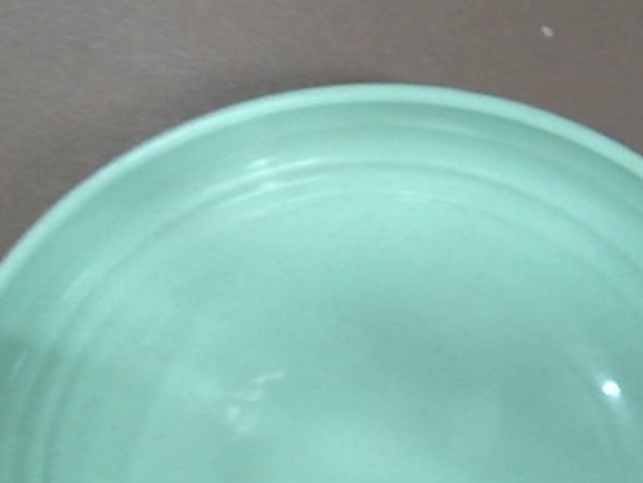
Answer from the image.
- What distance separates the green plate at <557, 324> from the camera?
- 0.179 metres
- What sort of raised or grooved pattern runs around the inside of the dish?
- Concentric curved rings
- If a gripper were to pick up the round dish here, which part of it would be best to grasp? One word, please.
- Rim
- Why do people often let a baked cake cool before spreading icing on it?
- So the icing doesn't melt
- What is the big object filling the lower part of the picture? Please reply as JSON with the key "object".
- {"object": "plate or shallow bowl"}
